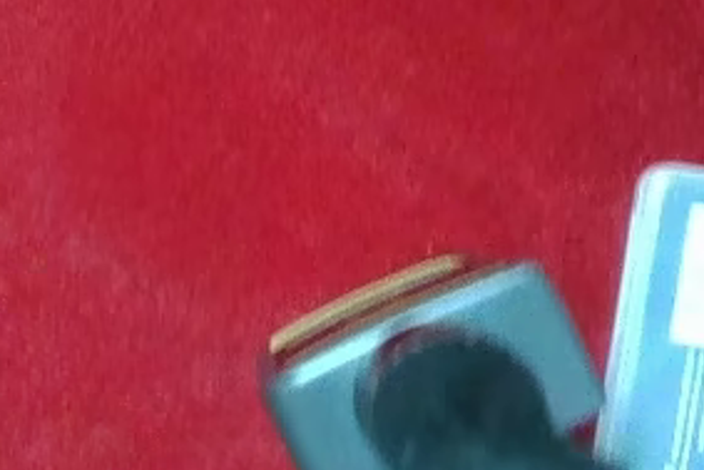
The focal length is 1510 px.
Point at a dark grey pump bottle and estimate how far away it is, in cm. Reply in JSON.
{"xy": [426, 394], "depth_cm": 26.8}
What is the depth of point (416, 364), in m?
0.27
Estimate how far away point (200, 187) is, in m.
0.41
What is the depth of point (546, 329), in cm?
30.2
